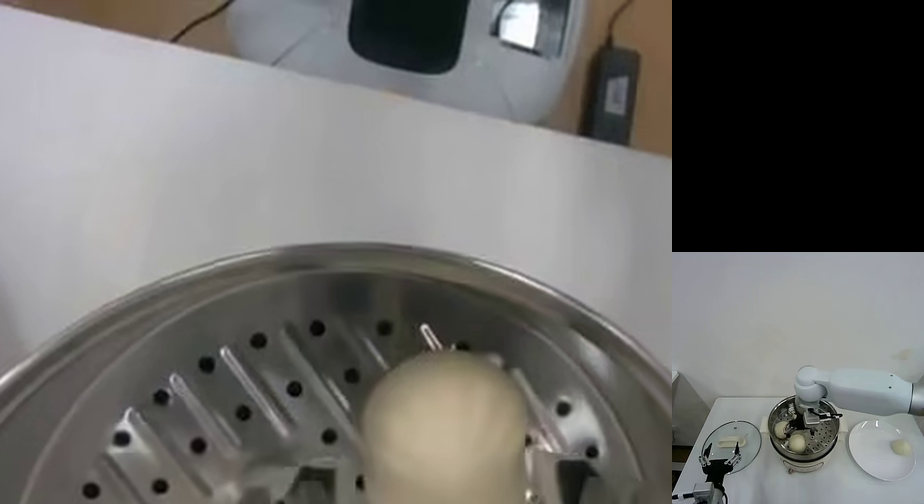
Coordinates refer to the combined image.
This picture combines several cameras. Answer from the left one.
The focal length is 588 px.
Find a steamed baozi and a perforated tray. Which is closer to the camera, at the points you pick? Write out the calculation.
Steamed baozi: pixel (446, 434), depth ≈ 20.8 cm
Perforated tray: pixel (184, 460), depth ≈ 24.0 cm
Compare the depths: 20.8 < 24.0
Closer to the camera: steamed baozi
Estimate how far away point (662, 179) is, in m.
0.417
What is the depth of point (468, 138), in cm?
39.6
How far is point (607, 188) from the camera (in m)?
0.412
